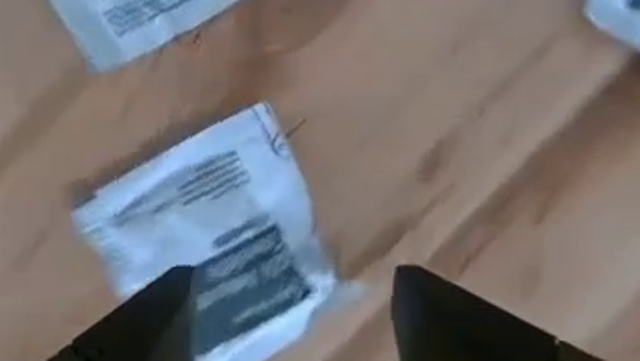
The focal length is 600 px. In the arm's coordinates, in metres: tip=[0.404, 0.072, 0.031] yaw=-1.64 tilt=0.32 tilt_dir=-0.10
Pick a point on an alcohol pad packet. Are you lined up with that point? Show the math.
Alcohol pad packet: at (208, 210)
Where the gripper would land: (283, 249)
Gap right in the picture ≈ -0.020 m
Gap up in the picture ≈ 0.010 m
Picture right, in the arm's axes = (cos(yaw), sin(yaw)) = (cos(-1.64), sin(-1.64)) = (-0.069, -0.998)
Picture up, in the arm's axes = (-sin(yaw), cos(yaw)) = (0.998, -0.069)
Move = gap right * picture right + gap up * picture up = -0.020 * (-0.069, -0.998) + 0.010 * (0.998, -0.069) = (0.011, 0.019) m
New position = tip + move = (0.404, 0.072) + (0.011, 0.019) = (0.415, 0.091) m
Distance to move = sqrt(0.011^2 + 0.019^2) = 0.022 m
Lined up (within 0.02 m)? 0.022 >= 0.02, so no
